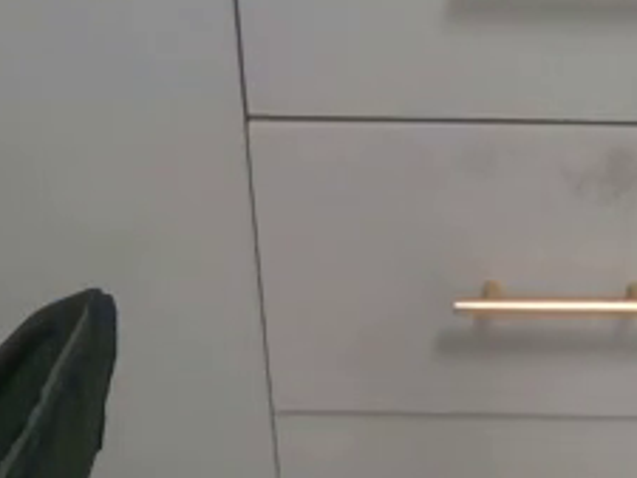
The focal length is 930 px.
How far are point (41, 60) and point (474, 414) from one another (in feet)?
1.237

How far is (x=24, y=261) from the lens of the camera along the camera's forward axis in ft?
2.142

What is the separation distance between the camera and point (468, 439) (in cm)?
68.8

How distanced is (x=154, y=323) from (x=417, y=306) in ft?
0.612

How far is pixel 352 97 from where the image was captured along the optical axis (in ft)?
1.892

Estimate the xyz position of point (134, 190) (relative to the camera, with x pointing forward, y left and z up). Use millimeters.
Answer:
(621, 117, 29)

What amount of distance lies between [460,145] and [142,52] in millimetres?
199

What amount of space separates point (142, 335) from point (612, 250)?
33.2cm

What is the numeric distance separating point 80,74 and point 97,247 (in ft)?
0.388

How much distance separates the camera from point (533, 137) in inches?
22.78

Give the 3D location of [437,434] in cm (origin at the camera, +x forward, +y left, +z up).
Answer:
(68.7, -9.0, -14.8)

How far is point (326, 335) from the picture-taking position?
65.6 cm

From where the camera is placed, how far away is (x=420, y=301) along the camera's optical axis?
25.08 inches

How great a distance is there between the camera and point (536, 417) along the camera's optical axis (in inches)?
26.54

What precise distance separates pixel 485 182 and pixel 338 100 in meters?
0.106

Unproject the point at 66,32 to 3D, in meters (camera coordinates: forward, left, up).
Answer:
(0.577, 0.146, 0.120)

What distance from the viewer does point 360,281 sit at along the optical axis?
63.4 cm

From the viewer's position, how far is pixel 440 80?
0.568 meters
